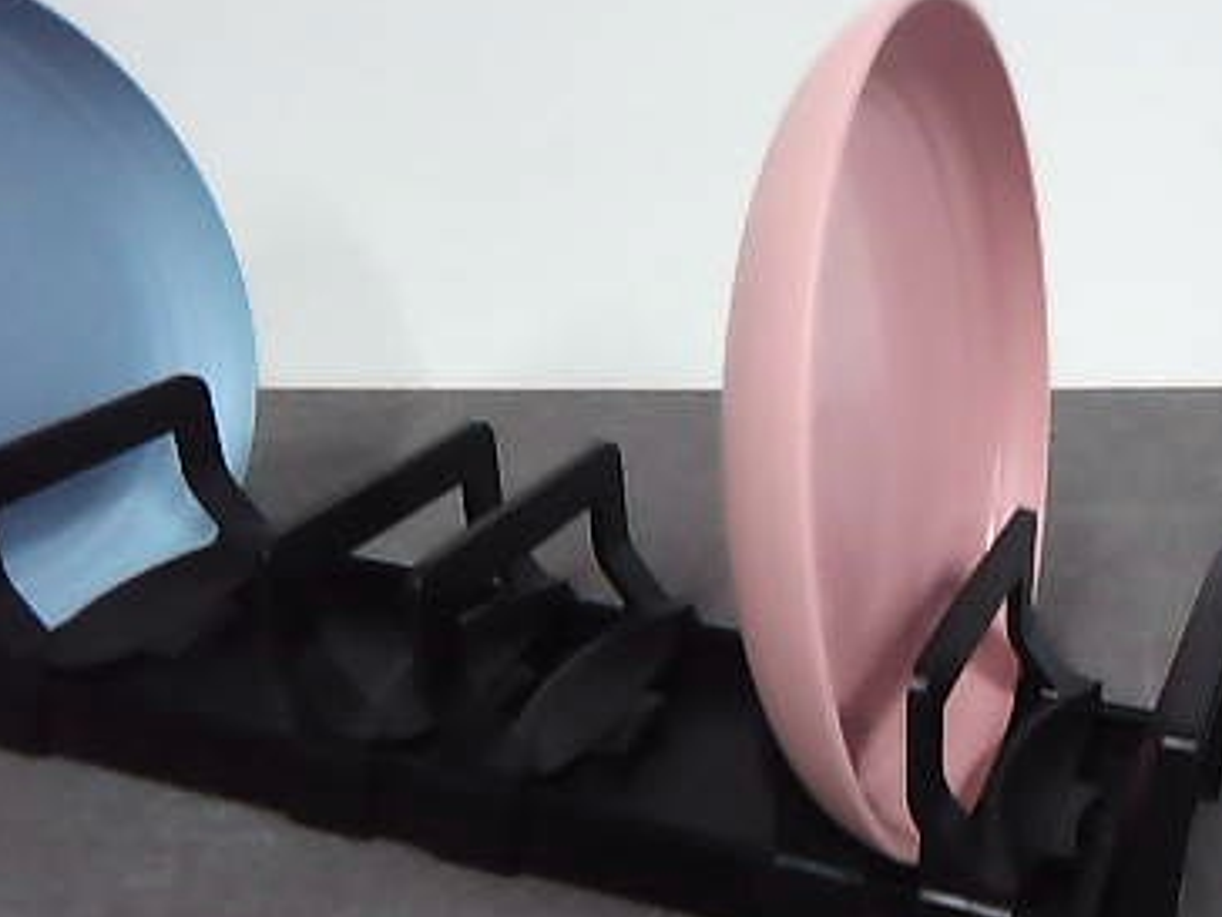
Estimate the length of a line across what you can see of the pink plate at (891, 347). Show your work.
Physical size ≈ 17.4 cm
Opposite edges: (887, 1), (887, 851)
Apparent size = 851 - 1 = 850 px
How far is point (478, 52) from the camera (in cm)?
66.0
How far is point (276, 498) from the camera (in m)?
0.595
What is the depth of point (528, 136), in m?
0.677
